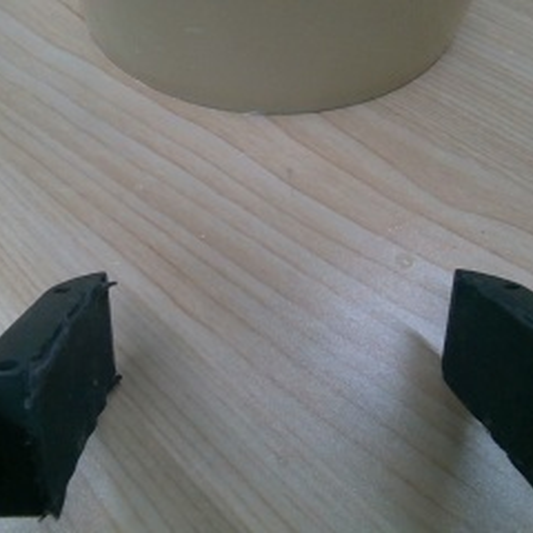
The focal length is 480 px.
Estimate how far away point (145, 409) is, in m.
0.101
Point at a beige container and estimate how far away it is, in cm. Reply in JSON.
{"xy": [252, 56], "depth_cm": 12.6}
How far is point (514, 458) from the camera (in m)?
0.070
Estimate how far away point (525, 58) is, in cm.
15.4
